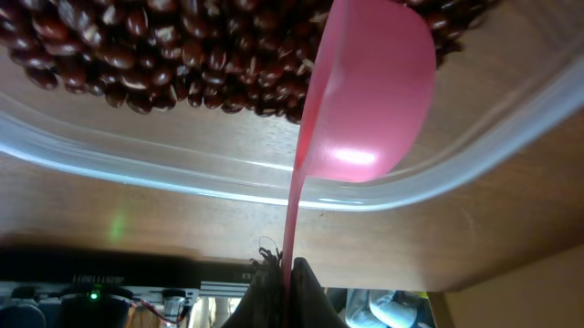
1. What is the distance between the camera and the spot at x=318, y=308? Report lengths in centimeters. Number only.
6.1
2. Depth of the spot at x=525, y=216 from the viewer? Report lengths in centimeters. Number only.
30.0
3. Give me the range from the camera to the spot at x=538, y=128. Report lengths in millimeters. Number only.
196
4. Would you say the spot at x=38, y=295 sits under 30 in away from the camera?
yes
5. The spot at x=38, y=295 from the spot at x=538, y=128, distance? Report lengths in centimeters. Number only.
44.1
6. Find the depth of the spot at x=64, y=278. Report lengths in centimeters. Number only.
28.3
